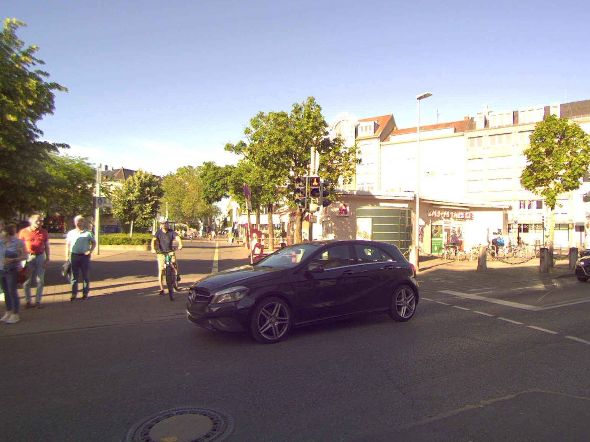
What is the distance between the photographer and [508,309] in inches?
304

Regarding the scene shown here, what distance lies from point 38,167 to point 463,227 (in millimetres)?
28015

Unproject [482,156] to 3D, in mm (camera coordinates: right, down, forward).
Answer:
(27883, -9201, 56054)

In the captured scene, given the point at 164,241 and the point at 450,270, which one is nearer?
the point at 164,241

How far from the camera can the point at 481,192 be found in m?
56.0

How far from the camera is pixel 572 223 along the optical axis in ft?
159

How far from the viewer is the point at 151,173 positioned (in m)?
32.2

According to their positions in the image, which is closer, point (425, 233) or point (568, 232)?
point (425, 233)

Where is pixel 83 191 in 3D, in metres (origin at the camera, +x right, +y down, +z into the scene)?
(-31.64, -4.22, 55.80)

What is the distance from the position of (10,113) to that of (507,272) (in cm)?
1833

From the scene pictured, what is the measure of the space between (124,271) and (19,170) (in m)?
5.35

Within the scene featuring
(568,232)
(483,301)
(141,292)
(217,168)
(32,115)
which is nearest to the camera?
(483,301)

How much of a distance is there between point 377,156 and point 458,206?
36.6 metres

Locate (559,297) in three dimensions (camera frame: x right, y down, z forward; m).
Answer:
(6.51, 1.82, 9.26)

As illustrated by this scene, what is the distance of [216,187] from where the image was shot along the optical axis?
25.2 metres

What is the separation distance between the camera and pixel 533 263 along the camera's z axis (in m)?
20.1

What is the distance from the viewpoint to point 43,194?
1032 cm

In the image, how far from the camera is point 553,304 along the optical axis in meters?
8.24

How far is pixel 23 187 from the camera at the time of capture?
1040 centimetres

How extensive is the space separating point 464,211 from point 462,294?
21.6 meters

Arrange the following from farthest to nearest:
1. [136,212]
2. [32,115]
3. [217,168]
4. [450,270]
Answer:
1. [136,212]
2. [217,168]
3. [450,270]
4. [32,115]

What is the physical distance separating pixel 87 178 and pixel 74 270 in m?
54.5

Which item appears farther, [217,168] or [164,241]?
[217,168]
